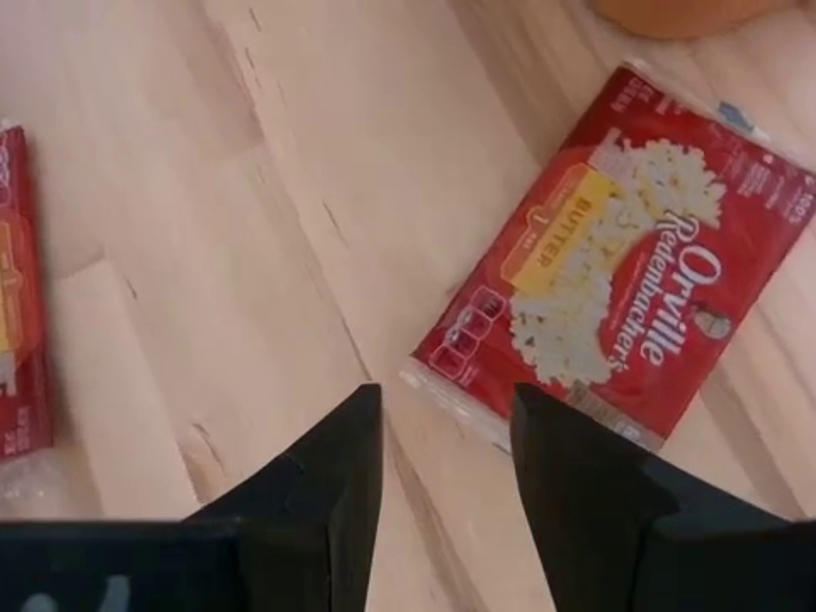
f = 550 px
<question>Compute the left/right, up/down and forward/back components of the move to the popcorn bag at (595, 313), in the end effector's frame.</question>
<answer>right by 2.8 inches, then down by 1.0 inches, then forward by 4.6 inches</answer>
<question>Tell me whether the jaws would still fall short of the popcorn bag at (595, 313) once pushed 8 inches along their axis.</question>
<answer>nope</answer>
